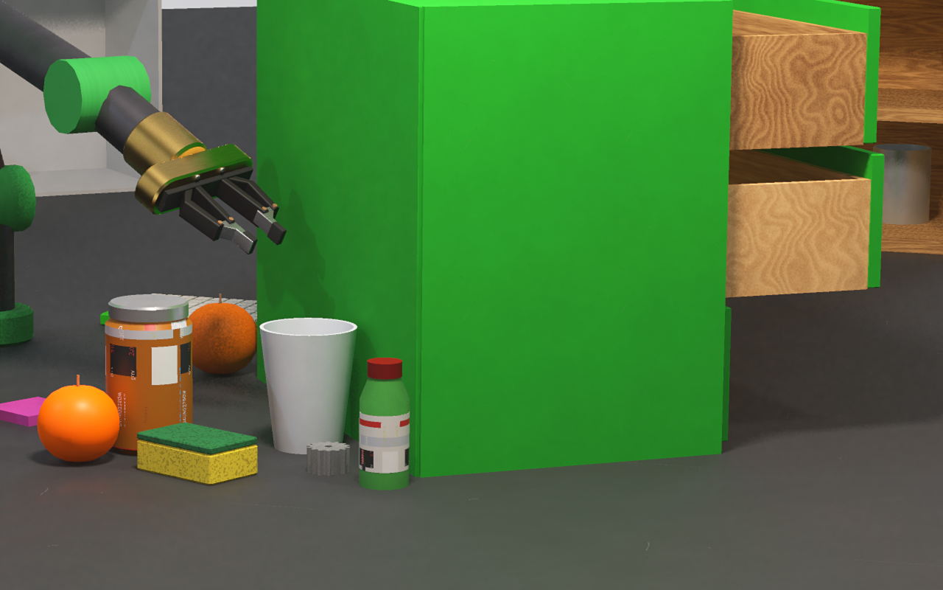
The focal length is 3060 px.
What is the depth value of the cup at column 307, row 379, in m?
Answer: 2.72 metres.
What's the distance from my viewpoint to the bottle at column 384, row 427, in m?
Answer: 2.60 metres.
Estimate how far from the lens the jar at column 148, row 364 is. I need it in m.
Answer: 2.71 metres.
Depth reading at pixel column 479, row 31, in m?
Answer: 2.61 metres.
